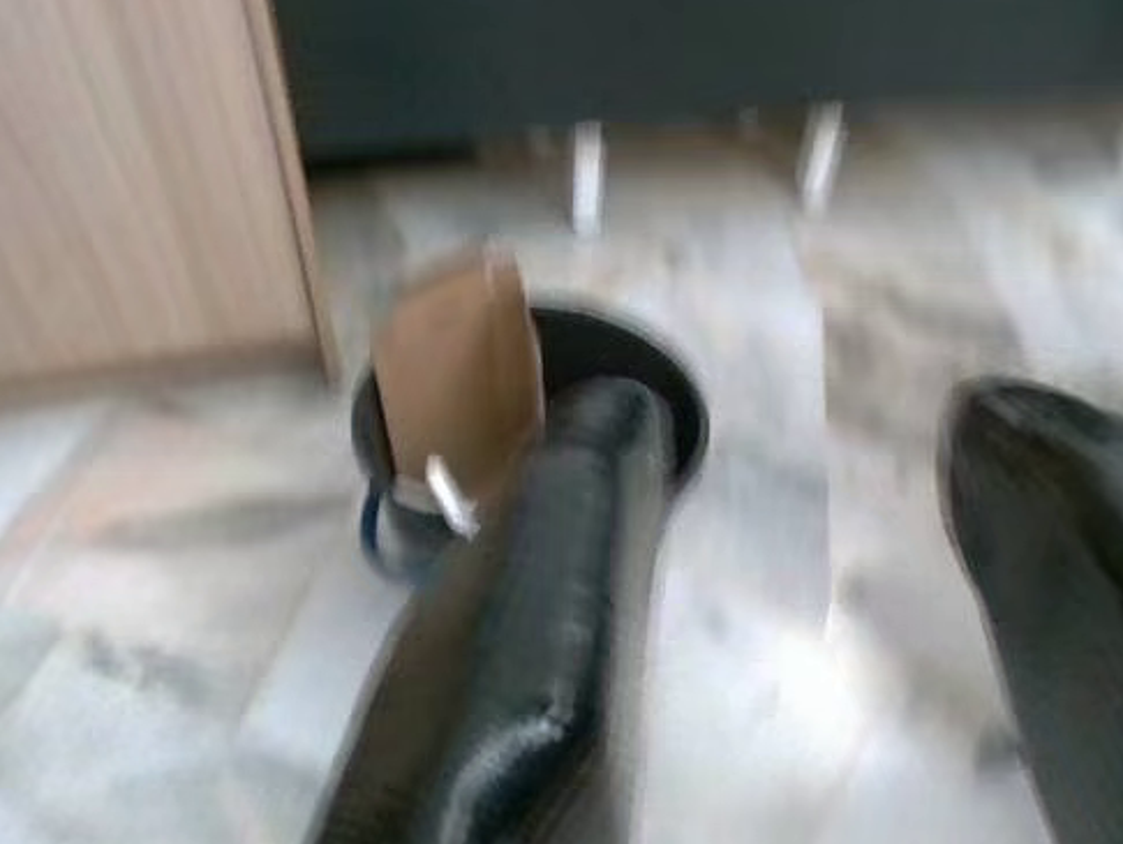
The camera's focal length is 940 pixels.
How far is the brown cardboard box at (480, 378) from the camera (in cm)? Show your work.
Physical span ≈ 14.6 cm
Endpoints: (383, 400), (538, 366)
Span in pixels = √((538 - 383)² + (400 - 366)²) = 159 px
Distance from the camera = focal length · physical span / span in pixels = 940 · 14.6 / 159 = 86.3 cm
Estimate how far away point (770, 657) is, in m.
0.980
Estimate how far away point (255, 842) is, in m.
0.799
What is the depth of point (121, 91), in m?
0.817
